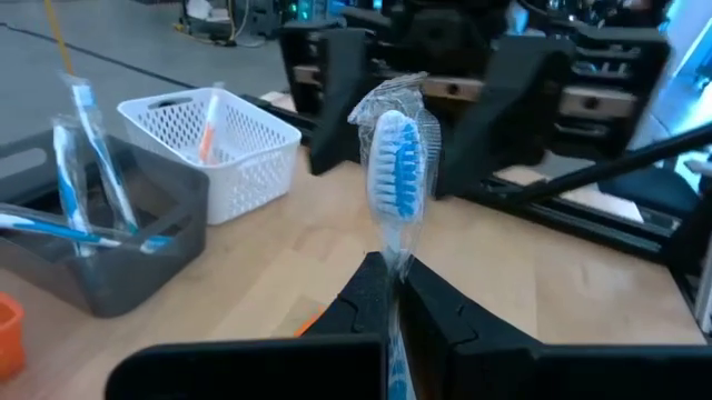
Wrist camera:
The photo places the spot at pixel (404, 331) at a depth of 4 in.
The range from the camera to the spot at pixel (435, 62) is 7 in.
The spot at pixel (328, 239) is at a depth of 17 in.
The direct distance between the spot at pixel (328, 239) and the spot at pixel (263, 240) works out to 3 in.
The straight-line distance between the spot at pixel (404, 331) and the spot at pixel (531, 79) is 4 in.
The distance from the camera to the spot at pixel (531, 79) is 6 in.
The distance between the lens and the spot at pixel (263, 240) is 16 in.
